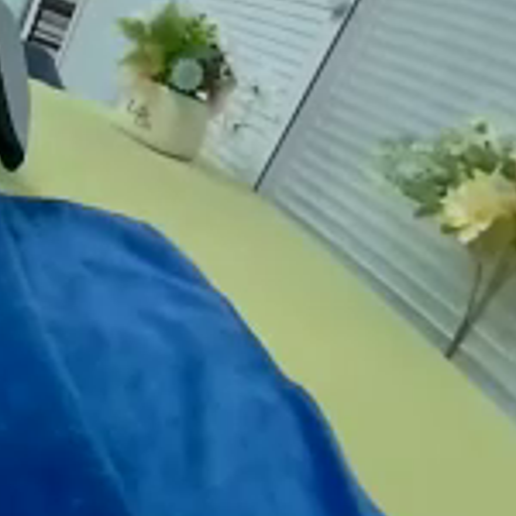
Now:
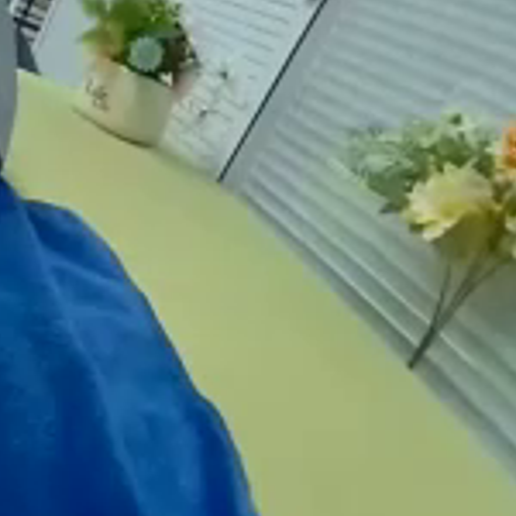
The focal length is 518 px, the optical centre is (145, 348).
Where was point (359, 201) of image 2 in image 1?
[392, 206]
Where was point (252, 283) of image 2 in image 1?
[304, 287]
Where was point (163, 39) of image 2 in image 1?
[201, 60]
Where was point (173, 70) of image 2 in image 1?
[210, 88]
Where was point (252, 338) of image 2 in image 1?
[314, 336]
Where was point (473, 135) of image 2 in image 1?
[498, 143]
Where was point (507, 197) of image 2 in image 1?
out of view
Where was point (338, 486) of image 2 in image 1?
[405, 460]
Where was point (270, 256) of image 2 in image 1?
[312, 261]
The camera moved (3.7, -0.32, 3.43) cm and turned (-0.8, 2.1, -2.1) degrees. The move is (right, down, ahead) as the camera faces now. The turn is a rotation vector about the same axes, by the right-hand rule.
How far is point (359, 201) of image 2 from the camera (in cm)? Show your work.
Same point in image 1: (392, 206)
Lens distortion: too large to triangulate
Depth ≈ 51.0 cm
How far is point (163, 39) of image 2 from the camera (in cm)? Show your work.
Same point in image 1: (201, 60)
Lens distortion: too large to triangulate
Depth ≈ 53.0 cm
